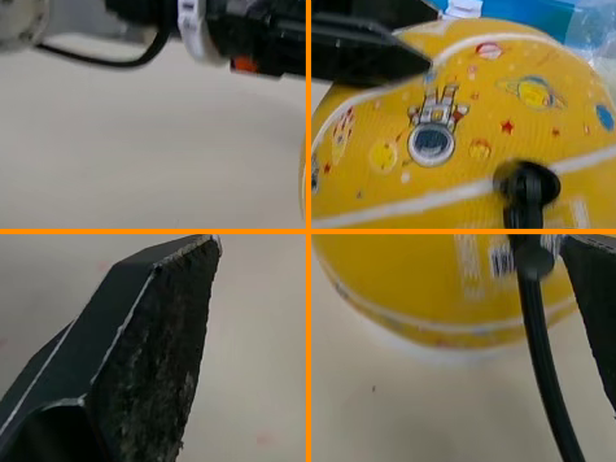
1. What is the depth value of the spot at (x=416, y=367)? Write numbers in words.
Twenty-nine centimetres
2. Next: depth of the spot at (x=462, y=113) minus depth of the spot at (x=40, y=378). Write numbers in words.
Fifteen centimetres
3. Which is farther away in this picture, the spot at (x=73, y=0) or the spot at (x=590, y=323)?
The spot at (x=73, y=0)
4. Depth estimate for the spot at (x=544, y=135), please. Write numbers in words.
Twenty-one centimetres
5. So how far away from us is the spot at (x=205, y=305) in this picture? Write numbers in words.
Ten centimetres
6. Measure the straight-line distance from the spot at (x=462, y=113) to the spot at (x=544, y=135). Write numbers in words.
Four centimetres
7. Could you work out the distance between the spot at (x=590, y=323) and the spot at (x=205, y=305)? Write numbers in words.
Seven centimetres
